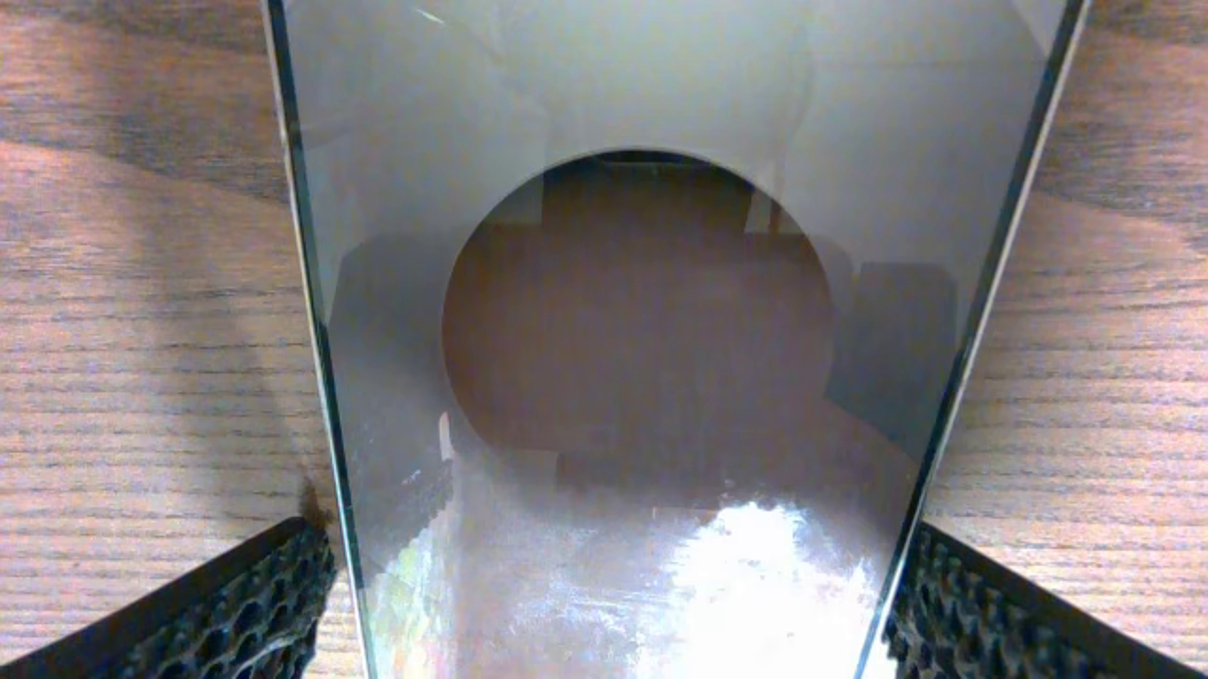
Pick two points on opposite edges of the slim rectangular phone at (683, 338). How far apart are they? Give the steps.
Actual size ≈ 8.2 cm
Edges: (314, 338), (976, 338)
Apparent size = 976 − 314 = 662 px
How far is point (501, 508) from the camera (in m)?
0.084
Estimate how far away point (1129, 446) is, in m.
0.086
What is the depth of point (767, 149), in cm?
6.6
